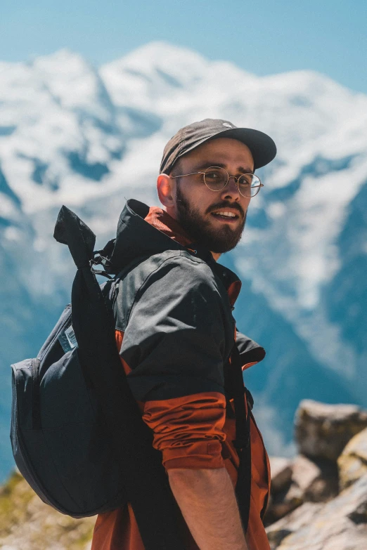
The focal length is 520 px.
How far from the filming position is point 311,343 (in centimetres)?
4053

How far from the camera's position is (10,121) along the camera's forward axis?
4384 centimetres

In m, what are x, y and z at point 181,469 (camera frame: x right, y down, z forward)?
(-0.01, 0.45, 1.20)

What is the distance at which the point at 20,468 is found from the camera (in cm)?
138

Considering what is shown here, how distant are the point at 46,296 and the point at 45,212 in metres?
6.77

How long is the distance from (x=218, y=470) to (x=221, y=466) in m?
0.02

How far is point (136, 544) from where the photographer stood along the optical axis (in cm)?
133

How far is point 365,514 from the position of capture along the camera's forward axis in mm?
3168

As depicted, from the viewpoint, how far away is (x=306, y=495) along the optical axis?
573 centimetres

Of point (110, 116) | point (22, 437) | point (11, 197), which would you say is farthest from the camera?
point (110, 116)

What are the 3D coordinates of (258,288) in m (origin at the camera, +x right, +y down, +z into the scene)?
(6.15, 1.10, 42.47)

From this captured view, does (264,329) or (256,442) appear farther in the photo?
(264,329)

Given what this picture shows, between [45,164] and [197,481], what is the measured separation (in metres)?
43.9

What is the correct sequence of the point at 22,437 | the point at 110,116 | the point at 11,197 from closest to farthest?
the point at 22,437, the point at 11,197, the point at 110,116

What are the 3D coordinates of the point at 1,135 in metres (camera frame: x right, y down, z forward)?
(-14.99, -11.54, 42.62)

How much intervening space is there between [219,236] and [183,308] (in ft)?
1.75

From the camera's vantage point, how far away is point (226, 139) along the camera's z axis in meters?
1.71

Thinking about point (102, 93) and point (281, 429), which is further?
point (102, 93)

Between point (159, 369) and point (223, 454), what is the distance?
37 cm

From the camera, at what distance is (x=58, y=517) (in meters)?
5.44

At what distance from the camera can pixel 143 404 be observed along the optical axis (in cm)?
134

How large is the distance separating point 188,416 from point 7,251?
38.8m

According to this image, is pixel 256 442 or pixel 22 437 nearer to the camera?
pixel 22 437
